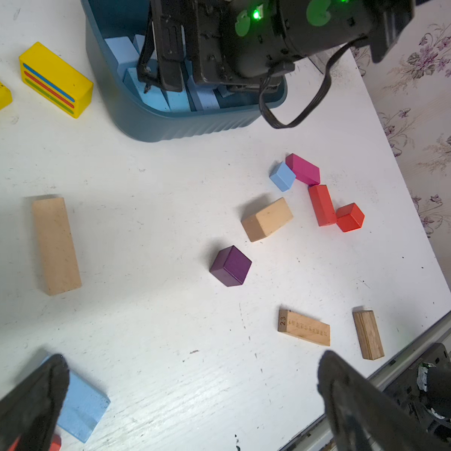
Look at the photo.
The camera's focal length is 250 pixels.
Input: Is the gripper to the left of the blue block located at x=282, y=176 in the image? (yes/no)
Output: Yes.
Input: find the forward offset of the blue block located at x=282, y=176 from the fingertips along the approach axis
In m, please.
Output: ~0.293 m.
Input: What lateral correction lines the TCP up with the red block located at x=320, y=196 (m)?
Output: Right by 0.197 m.
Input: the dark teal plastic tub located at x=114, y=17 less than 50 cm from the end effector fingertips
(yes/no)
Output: Yes.
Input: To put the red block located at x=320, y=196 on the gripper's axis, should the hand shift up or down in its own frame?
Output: Down.
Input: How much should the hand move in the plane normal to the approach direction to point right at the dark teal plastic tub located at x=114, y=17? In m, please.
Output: Left by 0.089 m, up by 0.150 m.
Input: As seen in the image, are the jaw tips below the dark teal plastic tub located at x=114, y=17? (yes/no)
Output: Yes.
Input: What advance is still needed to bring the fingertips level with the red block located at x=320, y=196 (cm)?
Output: ~30.7 cm.
